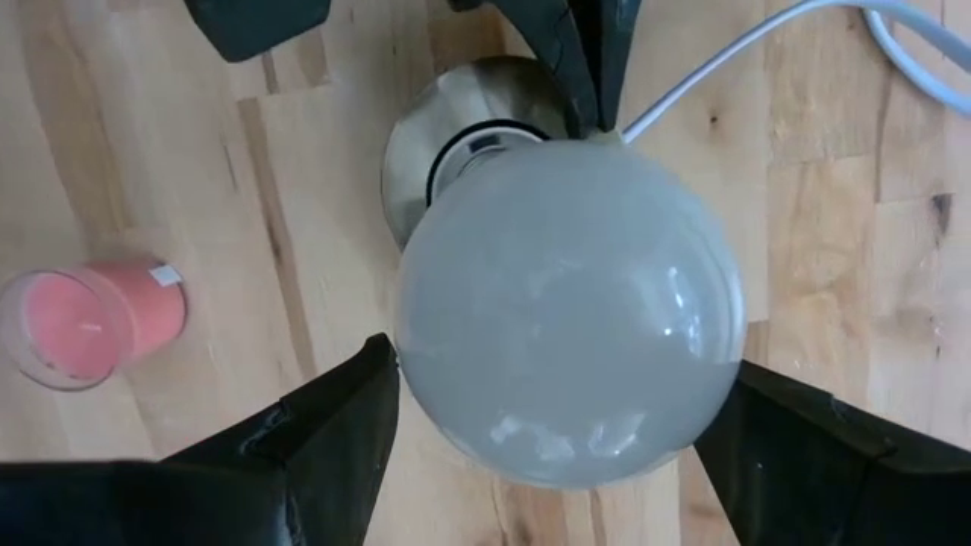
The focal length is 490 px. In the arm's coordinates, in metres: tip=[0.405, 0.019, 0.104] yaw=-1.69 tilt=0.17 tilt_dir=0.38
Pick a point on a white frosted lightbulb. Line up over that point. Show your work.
White frosted lightbulb: at (569, 304)
Going straight down, the gripper lands at: (542, 359)
Offset right in the image ≈ 0.003 m
Offset up in the image ≈ 0.020 m
Image right, in the arm's axes = (cos(yaw), sin(yaw)) = (cos(-1.69), sin(-1.69)) = (-0.119, -0.993)
Image up, in the arm's axes = (-sin(yaw), cos(yaw)) = (0.993, -0.119)
Move = offset right * image right + offset up * image up = 0.003 * (-0.119, -0.993) + 0.020 * (0.993, -0.119) = (0.020, -0.005) m
New position = tip + move = (0.405, 0.019) + (0.020, -0.005) = (0.425, 0.014) m
Distance to move = sqrt(0.020^2 + (-0.005)^2) = 0.021 m
Lined up before moving (within 0.02 m)? 0.021 >= 0.02, so no
